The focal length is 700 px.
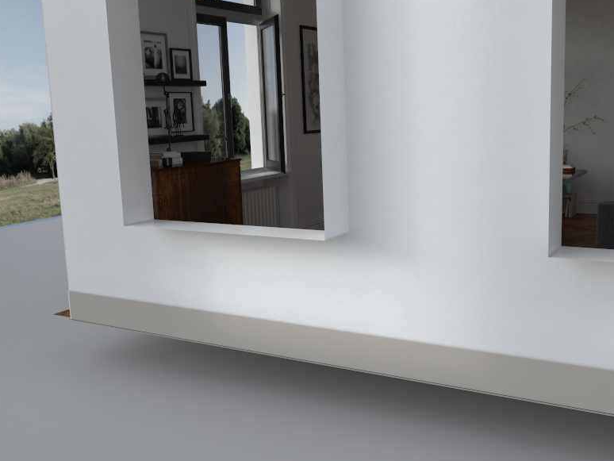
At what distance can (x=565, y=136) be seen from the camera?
399 inches

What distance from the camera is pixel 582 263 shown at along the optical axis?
3657 mm

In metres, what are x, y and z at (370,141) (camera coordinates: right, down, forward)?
(0.38, -0.53, 4.19)

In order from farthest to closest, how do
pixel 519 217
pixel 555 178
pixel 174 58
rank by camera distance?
pixel 174 58
pixel 519 217
pixel 555 178

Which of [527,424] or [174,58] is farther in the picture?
[174,58]

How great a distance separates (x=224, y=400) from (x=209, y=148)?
323 centimetres

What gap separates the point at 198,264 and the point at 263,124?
3.85 m

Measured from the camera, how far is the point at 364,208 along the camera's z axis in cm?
428

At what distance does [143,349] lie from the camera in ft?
20.5

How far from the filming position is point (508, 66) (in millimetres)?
3685

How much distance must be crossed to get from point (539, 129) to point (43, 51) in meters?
7.69

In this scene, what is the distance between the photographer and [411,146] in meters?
4.05

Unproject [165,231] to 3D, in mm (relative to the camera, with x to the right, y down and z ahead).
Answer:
(-1036, 5, 5178)

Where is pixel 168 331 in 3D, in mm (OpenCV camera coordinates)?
(-1041, 757, 5331)

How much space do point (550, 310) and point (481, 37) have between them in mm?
1519

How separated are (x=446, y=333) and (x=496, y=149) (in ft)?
3.68

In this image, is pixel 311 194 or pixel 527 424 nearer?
pixel 527 424

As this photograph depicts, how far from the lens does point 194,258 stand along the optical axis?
5074 millimetres

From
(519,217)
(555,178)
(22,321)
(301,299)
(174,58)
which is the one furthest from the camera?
(22,321)

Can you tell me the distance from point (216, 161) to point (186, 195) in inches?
20.9

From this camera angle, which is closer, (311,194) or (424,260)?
(424,260)

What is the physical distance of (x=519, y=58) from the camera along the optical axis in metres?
3.65

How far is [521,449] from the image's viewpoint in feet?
13.7
